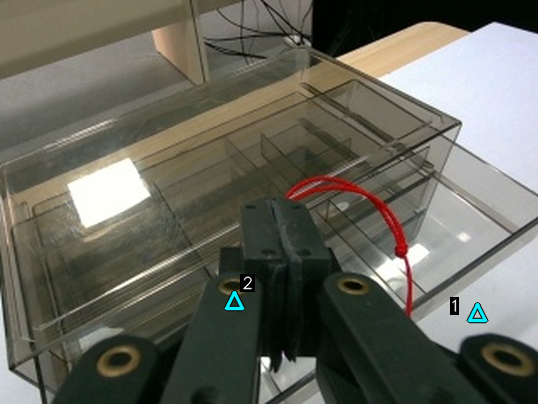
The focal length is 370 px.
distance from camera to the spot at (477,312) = 244 millimetres.
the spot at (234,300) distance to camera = 68 millimetres.
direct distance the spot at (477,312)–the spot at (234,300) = 231 millimetres.
